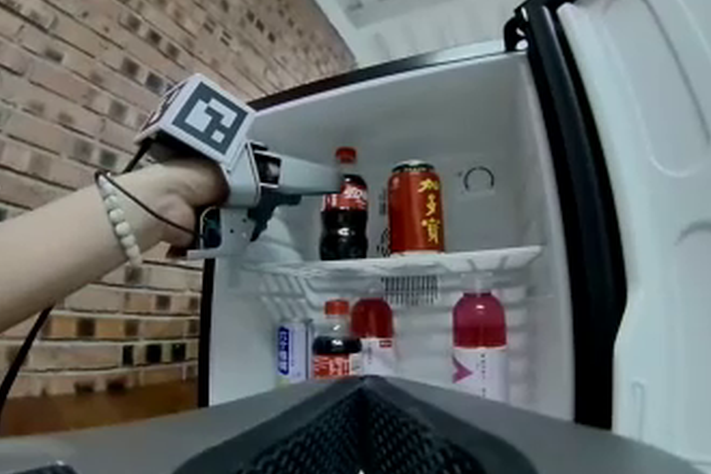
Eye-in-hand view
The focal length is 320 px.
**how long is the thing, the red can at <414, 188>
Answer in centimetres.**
~10.4 cm.

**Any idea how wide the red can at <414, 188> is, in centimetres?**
~6.2 cm.

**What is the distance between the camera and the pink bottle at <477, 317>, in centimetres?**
~35.7 cm.

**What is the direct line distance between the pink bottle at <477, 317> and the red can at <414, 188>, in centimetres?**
~16.6 cm.

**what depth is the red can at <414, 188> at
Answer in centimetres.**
~37.0 cm.

